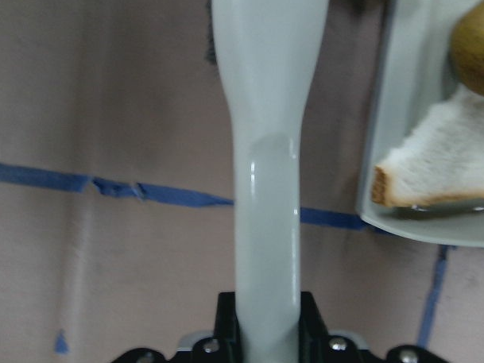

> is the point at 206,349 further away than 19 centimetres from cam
no
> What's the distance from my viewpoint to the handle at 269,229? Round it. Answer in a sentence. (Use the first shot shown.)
The handle at 269,229 appears at a camera distance of 14 centimetres.
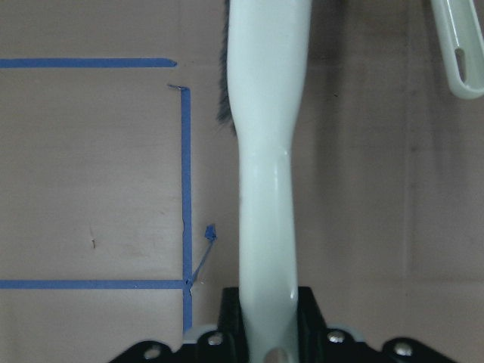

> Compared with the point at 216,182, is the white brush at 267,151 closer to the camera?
yes
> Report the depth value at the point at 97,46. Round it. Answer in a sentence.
Along the camera's viewing axis, the point at 97,46 is 38 centimetres out.
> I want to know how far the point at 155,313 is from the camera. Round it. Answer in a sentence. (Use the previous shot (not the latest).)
Seen from the camera, the point at 155,313 lies at a depth of 23 centimetres.
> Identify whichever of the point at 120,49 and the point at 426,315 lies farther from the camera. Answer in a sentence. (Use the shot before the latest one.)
Checking the point at 120,49 against the point at 426,315, the farther from the camera turns out to be the point at 426,315.
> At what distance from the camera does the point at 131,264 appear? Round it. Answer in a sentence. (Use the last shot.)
The picture puts the point at 131,264 at a depth of 38 centimetres.
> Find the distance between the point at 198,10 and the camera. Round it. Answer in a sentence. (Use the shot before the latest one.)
From where the picture was taken, the point at 198,10 is about 20 centimetres away.
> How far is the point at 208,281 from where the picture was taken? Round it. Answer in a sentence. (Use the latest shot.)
Seen from the camera, the point at 208,281 lies at a depth of 38 centimetres.
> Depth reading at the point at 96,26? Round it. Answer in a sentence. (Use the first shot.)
Relative to the camera, the point at 96,26 sits at a depth of 20 centimetres.
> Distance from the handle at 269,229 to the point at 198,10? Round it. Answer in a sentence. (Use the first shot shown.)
Taking depth into account, the point at 198,10 and the handle at 269,229 are 14 centimetres apart.
